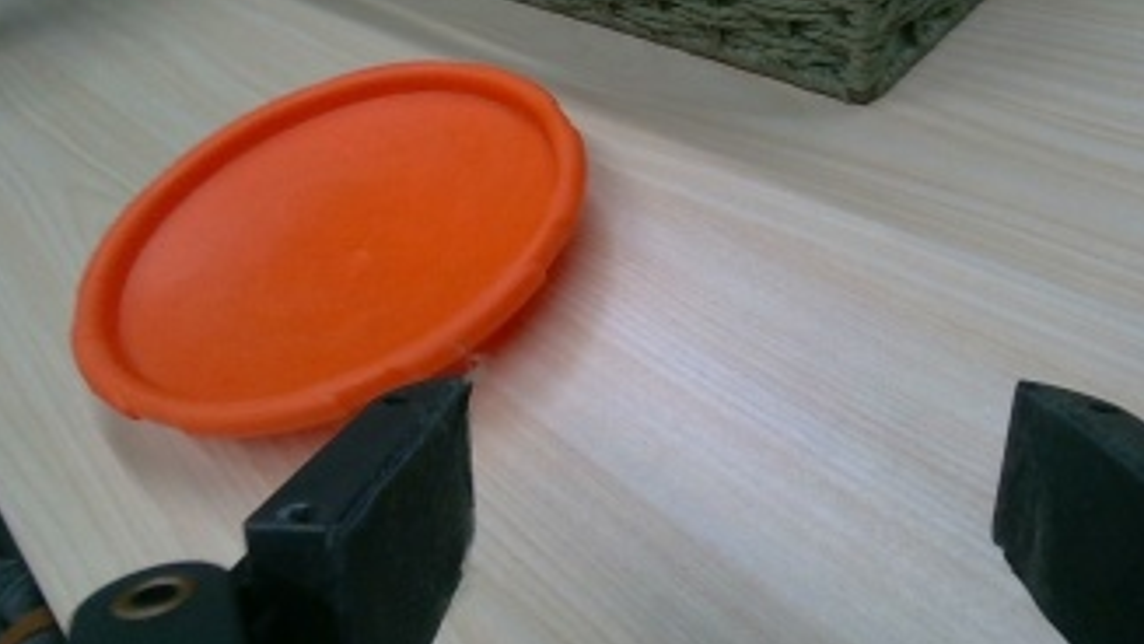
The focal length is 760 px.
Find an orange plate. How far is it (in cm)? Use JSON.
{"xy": [334, 250], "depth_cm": 22.9}
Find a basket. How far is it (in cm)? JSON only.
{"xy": [823, 15], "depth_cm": 22.5}
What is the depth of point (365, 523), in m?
0.07
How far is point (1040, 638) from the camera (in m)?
0.14
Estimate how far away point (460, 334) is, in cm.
18.1
